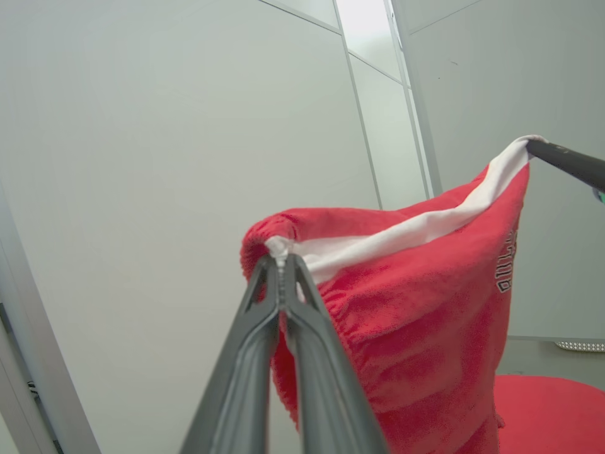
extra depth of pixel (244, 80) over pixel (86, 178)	31.4 cm.
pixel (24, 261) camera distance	35.4 cm.
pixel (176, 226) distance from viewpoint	54.2 cm.
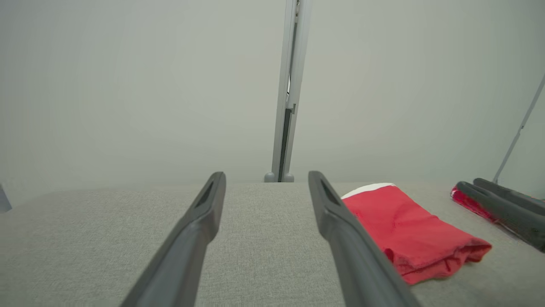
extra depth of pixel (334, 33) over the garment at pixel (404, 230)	35.3 cm.
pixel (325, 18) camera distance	63.1 cm.
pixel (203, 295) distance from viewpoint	21.5 cm.
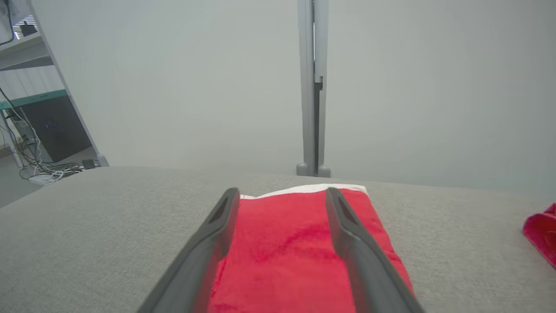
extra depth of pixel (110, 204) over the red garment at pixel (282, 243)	15.4 cm.
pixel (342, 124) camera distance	61.9 cm.
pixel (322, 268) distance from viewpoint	17.2 cm.
